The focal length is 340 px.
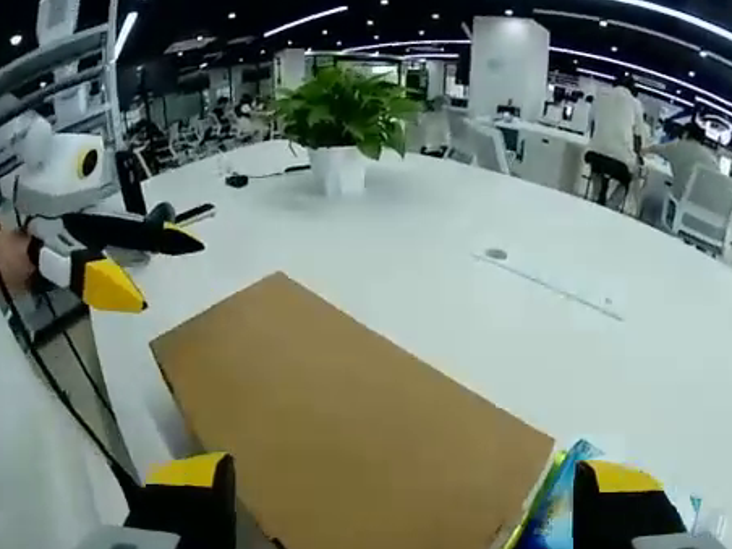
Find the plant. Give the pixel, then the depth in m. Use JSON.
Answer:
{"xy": [342, 110], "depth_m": 0.705}

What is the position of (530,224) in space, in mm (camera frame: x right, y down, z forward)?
(360, -119, 692)

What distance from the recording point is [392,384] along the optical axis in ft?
0.708

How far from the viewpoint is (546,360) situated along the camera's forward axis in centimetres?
34.7

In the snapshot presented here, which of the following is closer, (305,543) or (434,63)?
(305,543)

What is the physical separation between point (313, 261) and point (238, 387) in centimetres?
35.1

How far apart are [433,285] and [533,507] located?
333mm

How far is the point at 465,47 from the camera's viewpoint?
4957 mm

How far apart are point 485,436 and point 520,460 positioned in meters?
0.027

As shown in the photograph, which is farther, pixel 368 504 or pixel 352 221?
pixel 352 221

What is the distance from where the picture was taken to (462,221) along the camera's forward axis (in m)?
0.698

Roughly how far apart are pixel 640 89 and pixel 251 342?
248.65 inches

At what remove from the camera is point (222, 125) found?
5.046m

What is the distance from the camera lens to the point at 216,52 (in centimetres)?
483.0

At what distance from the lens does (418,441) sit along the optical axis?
178 millimetres

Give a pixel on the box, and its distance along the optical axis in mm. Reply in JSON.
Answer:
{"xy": [350, 410], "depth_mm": 200}

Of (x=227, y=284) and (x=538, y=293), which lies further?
(x=227, y=284)

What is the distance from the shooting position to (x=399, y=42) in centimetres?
554.4

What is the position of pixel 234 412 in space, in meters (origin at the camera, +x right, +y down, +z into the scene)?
(-0.089, 0.088, 0.200)
